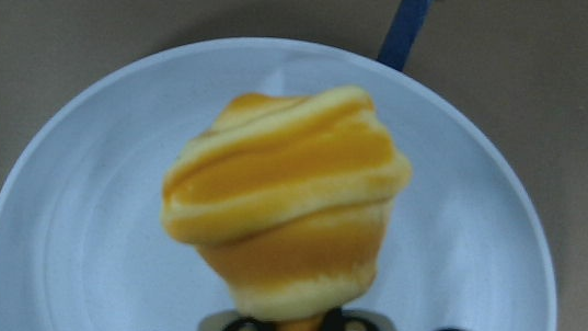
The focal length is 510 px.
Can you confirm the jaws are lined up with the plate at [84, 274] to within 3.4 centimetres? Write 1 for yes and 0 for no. 0
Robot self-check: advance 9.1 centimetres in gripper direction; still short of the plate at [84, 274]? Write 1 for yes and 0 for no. 0
